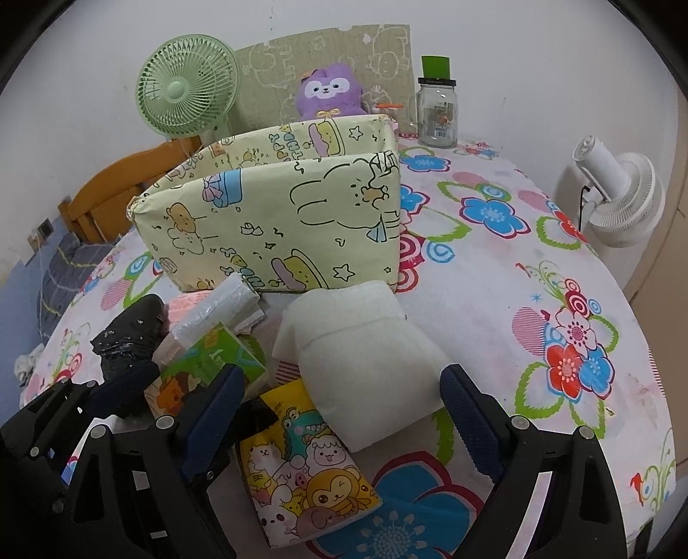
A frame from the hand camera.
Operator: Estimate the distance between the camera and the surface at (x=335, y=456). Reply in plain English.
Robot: 93 mm or so.
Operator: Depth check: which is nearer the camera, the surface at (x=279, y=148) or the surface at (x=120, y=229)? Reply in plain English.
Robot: It looks like the surface at (x=279, y=148) is nearer.
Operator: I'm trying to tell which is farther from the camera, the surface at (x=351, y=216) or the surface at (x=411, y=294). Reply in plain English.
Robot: The surface at (x=411, y=294) is deeper.
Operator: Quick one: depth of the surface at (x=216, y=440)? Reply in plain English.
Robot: It's about 79 mm away.
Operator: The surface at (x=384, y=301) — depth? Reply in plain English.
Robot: Depth: 152 mm.
